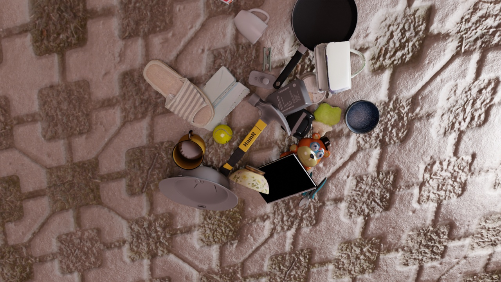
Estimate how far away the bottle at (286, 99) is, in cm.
114.7
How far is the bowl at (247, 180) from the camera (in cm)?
120.2
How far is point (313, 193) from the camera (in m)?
1.29
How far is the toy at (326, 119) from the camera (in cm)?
120.5
